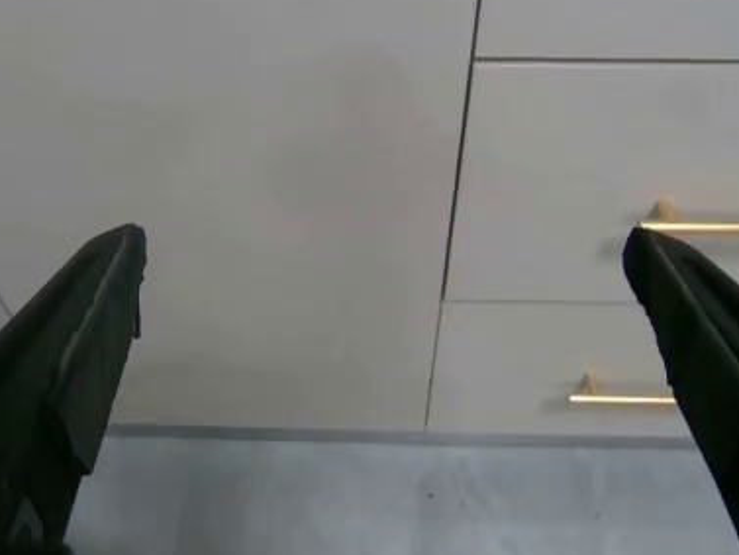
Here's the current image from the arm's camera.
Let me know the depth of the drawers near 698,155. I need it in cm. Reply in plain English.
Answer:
The estimated depth of the drawers near 698,155 from the camera is 43.2 cm.
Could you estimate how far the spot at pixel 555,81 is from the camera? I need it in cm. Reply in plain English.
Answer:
From the viewpoint of this photo, the spot at pixel 555,81 is 39.0 cm away.
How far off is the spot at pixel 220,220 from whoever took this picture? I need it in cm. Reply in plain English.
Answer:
The spot at pixel 220,220 lies at roughly 47.3 cm from the camera.
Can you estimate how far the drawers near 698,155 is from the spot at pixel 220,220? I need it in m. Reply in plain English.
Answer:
The estimated distance from the drawers near 698,155 to the spot at pixel 220,220 is 0.333 m.
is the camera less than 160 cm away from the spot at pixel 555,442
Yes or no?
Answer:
yes
